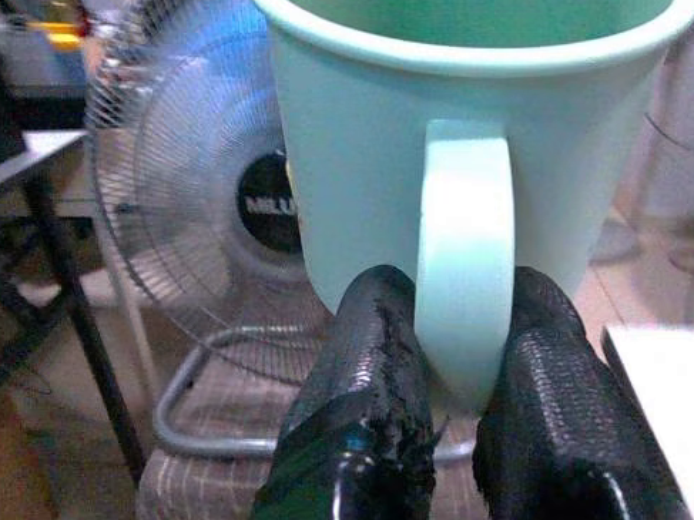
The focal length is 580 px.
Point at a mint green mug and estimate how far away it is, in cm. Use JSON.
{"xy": [468, 53], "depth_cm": 7.4}
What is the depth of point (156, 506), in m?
0.618
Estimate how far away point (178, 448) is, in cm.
62.9
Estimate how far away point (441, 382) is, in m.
0.073
